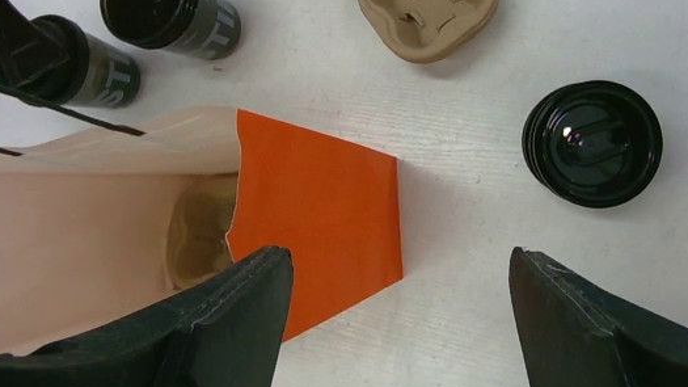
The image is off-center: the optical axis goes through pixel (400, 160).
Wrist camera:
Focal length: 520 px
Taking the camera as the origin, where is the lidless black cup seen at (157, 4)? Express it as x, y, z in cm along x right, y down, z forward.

[-21.1, -13.6, 44.4]

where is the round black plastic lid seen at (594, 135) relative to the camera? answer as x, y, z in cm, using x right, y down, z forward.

[14.2, -1.9, 37.8]

